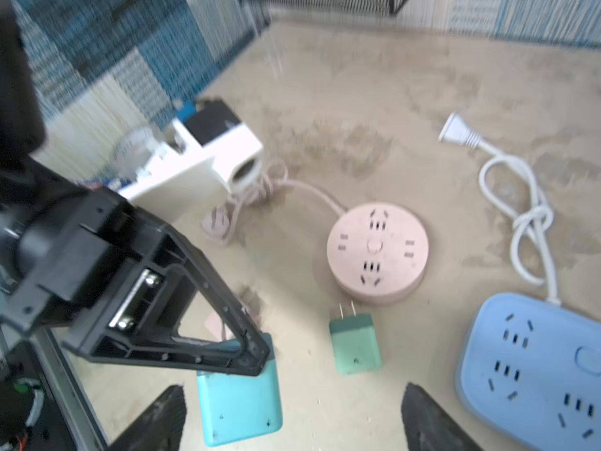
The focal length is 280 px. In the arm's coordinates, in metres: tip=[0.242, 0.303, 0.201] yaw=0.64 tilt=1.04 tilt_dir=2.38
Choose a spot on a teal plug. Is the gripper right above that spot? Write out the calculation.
Teal plug: at (355, 345)
Going straight down, the gripper lands at: (350, 420)
Offset right in the image ≈ 0.013 m
Offset up in the image ≈ 0.054 m
Image right, in the arm's axes = (cos(yaw), sin(yaw)) = (cos(0.64), sin(0.64)) = (0.802, 0.597)
Image up, in the arm's axes = (-sin(yaw), cos(yaw)) = (-0.597, 0.802)
Move = offset right × image right + offset up × image up = 0.013 × (0.802, 0.597) + 0.054 × (-0.597, 0.802) = (-0.022, 0.051) m
Target = tip + move = (0.242, 0.303) + (-0.022, 0.051) = (0.220, 0.354) m
Distance to move = √((-0.022)² + 0.051²) = 0.056 m
Lined up (within 0.02 m)? 0.056 ≥ 0.02, so no
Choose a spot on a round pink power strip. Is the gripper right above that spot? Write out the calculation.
Round pink power strip: at (377, 246)
Going straight down, the gripper lands at: (350, 420)
Offset right in the image ≈ 0.047 m
Offset up in the image ≈ 0.141 m
Image right, in the arm's axes = (cos(yaw), sin(yaw)) = (cos(0.64), sin(0.64)) = (0.802, 0.597)
Image up, in the arm's axes = (-sin(yaw), cos(yaw)) = (-0.597, 0.802)
Move = offset right × image right + offset up × image up = 0.047 × (0.802, 0.597) + 0.141 × (-0.597, 0.802) = (-0.046, 0.141) m
Target = tip + move = (0.242, 0.303) + (-0.046, 0.141) = (0.196, 0.444) m
Distance to move = √((-0.046)² + 0.141²) = 0.148 m
Lined up (within 0.02 m)? 0.148 ≥ 0.02, so no
